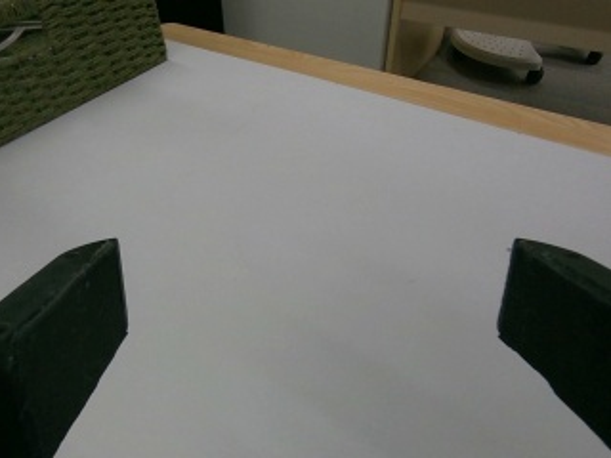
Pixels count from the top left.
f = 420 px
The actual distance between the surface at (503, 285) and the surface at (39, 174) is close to 40.2 cm.
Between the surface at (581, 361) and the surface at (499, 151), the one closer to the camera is the surface at (581, 361).
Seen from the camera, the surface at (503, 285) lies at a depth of 28.4 cm.
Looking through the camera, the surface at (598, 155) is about 38.3 cm away.
